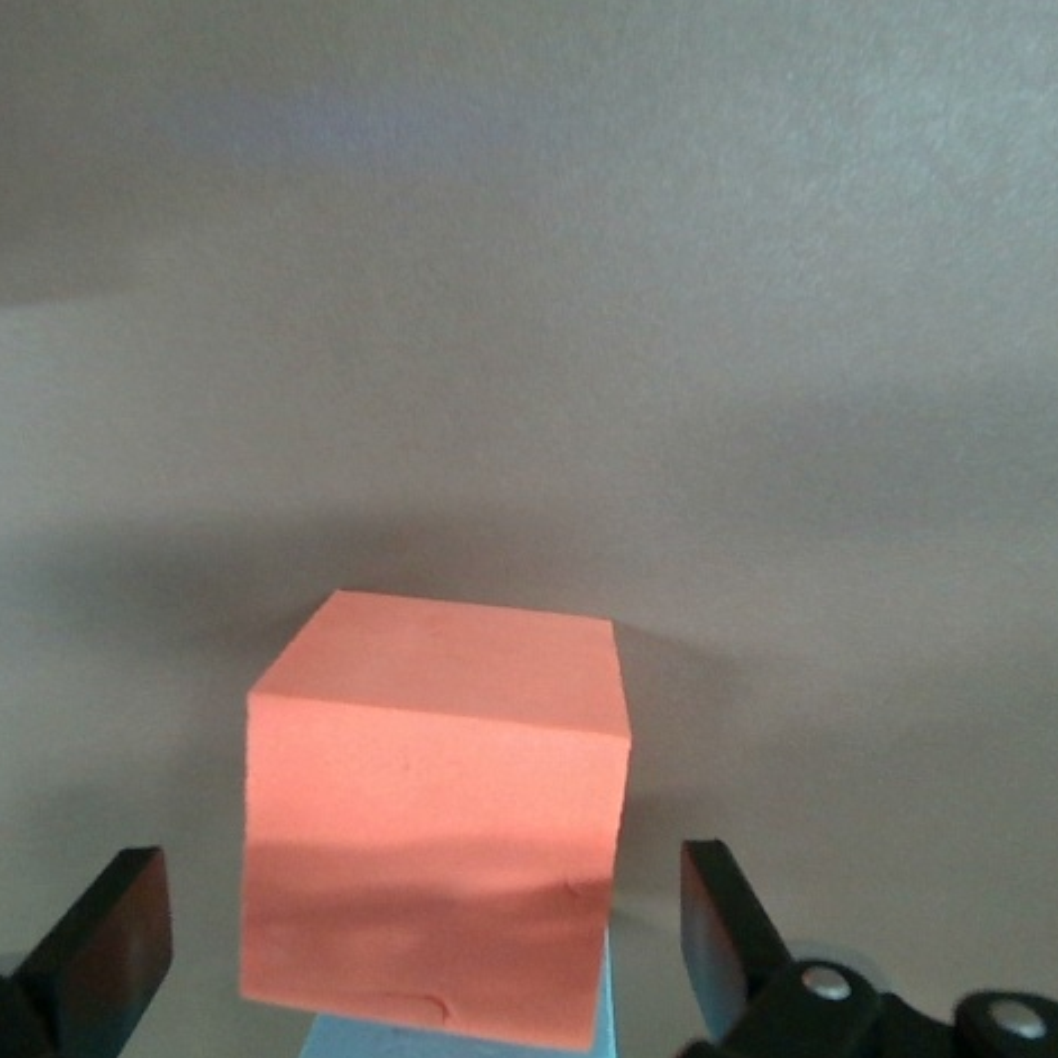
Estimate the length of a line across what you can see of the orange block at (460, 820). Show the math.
Physical span ≈ 5.6 cm
Opposite edges: (246, 796), (617, 838)
Span in pixels = √((617 - 246)² + (838 - 796)²) = 373 px
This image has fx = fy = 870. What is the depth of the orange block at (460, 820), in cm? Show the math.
Distance = focal length × physical span / span in pixels = 870 × 5.6 / 373 = 13.1 cm
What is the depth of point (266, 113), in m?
0.167
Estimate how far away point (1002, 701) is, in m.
0.181
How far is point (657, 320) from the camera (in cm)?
17.0
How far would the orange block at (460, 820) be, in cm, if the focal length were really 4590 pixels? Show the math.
Distance = focal length × physical span / span in pixels = 4590 × 5.6 / 373 = 68.9 cm
